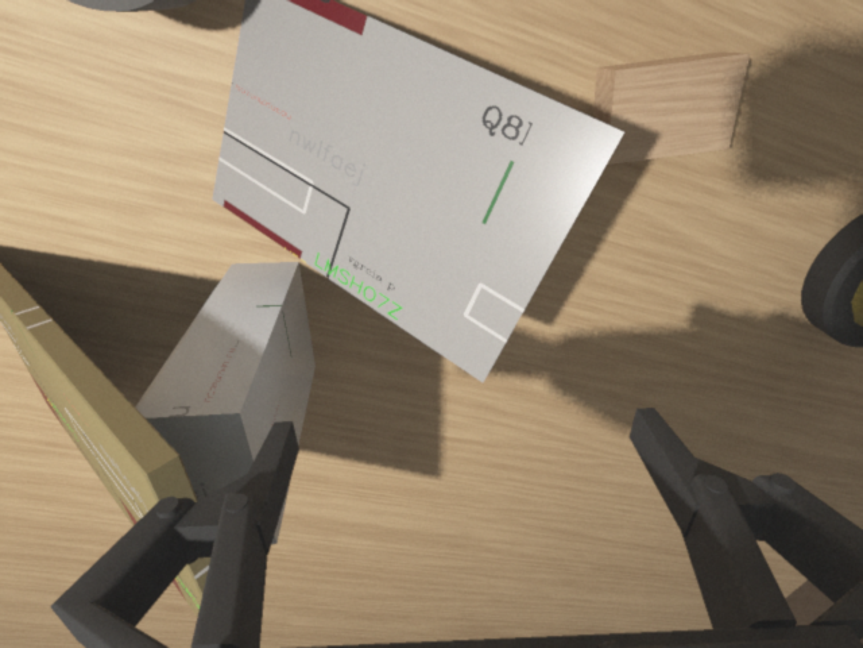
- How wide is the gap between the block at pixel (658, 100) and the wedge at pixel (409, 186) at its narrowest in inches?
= 1.0
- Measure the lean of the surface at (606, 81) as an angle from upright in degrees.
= 0
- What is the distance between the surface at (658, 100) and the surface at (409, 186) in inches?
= 4.6
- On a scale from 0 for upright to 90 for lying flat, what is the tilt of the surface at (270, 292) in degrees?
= 0
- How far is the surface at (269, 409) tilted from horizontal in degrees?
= 90
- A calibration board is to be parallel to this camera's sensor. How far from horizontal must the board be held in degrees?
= 32
